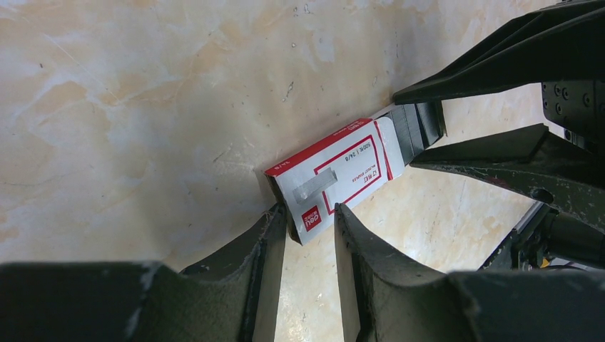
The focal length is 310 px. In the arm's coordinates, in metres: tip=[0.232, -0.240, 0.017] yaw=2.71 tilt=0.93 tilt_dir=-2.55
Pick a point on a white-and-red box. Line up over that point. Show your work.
White-and-red box: pixel (337, 171)
Spot straight below the gripper: (307, 210)
Gap right in the image ≈ 0.017 m
Gap up in the image ≈ 0.018 m
Image right, in the arm's axes = (cos(yaw), sin(yaw)) = (cos(2.71), sin(2.71)) = (-0.908, 0.418)
Image up, in the arm's axes = (-sin(yaw), cos(yaw)) = (-0.418, -0.908)
Move = gap right · image right + gap up · image up = 0.017 · (-0.908, 0.418) + 0.018 · (-0.418, -0.908) = (-0.023, -0.009) m
Goal = tip + move = (0.232, -0.240) + (-0.023, -0.009) = (0.209, -0.249) m
Length of the move = √((-0.023)² + (-0.009)²) = 0.025 m
Lined up before moving (within 0.02 m)? 0.025 ≥ 0.02, so no
